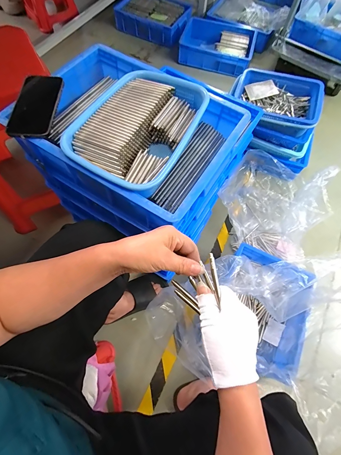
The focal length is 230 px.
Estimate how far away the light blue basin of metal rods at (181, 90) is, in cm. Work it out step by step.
Edges: (163, 72), (102, 178)
Physical size ≈ 24.6 cm
Size in the image = √((163 − 102)² + (178 − 72)²) = 122 px
Distance from the camera = focal length × physical size ÷ size in the image = 230 × 24.6 ÷ 122 = 46.4 cm
